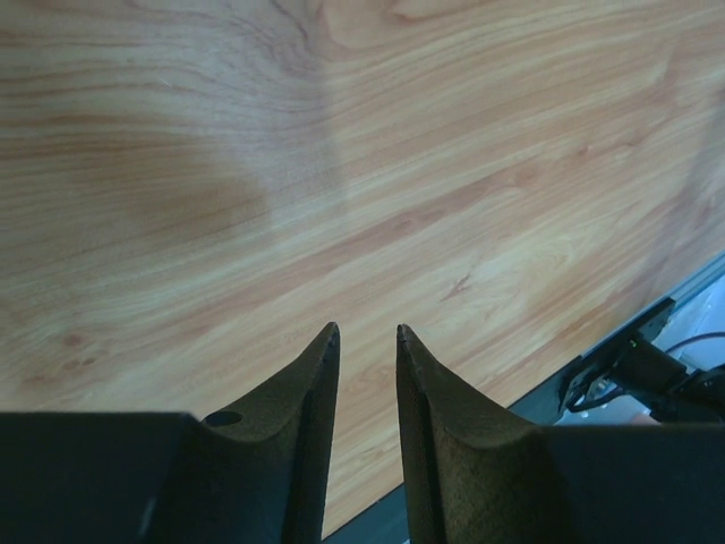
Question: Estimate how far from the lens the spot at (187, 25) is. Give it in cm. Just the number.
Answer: 12

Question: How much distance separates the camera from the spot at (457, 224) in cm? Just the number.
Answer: 23

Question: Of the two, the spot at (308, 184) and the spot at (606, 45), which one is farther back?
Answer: spot at (606, 45)

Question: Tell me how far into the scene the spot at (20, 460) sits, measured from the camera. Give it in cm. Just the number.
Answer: 3

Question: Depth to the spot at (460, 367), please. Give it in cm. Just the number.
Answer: 33

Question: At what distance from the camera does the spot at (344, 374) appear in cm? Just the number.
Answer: 25

